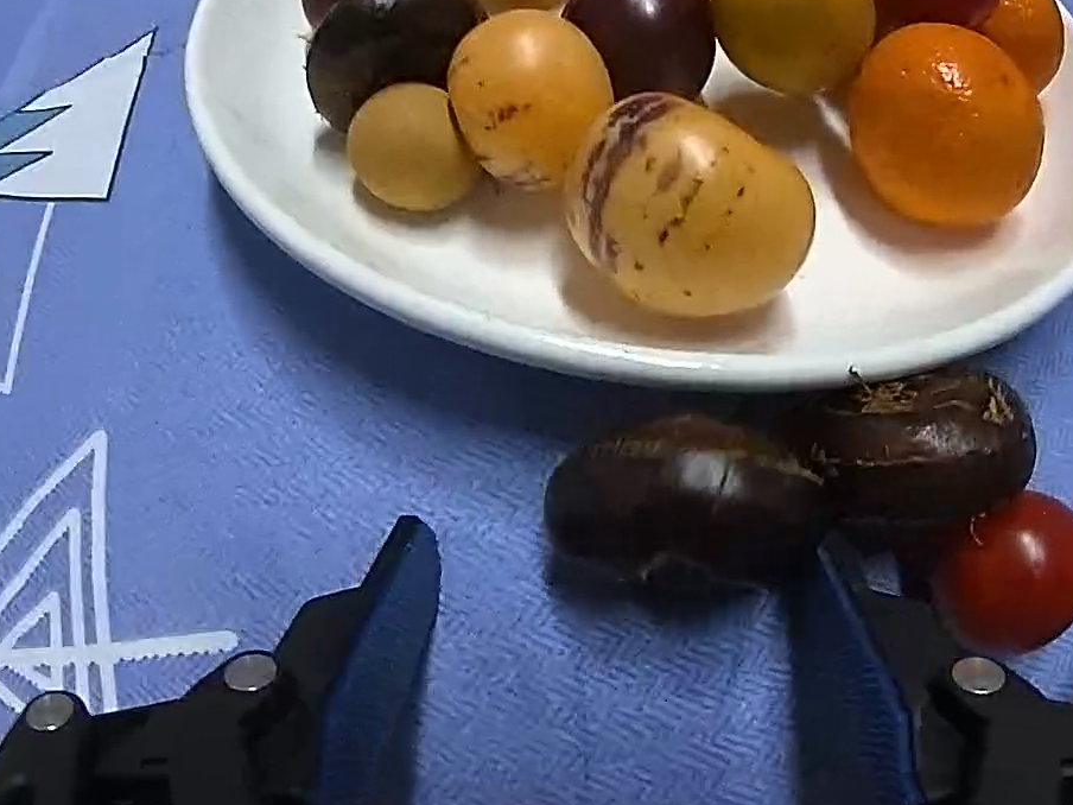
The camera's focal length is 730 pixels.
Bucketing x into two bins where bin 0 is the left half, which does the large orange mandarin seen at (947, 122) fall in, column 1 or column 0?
Column 1.
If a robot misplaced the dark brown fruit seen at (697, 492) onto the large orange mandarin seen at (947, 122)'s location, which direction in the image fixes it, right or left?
Left.
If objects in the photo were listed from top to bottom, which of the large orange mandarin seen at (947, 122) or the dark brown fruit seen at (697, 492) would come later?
The dark brown fruit.
